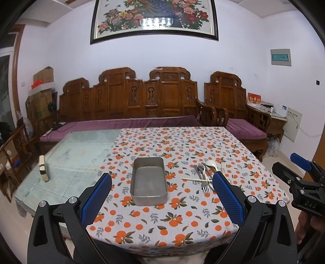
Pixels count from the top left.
Between the table seen at (81, 162) and the rectangular metal tray seen at (149, 180), the one that lies farther from the camera is the table.
In camera coordinates, the carved wooden bench seen at (130, 97) has a depth of 59.1 inches.
Checking point (96, 195) against point (161, 120), the one with less depth is point (96, 195).
The camera sees point (246, 135) at a depth of 41.5 inches.
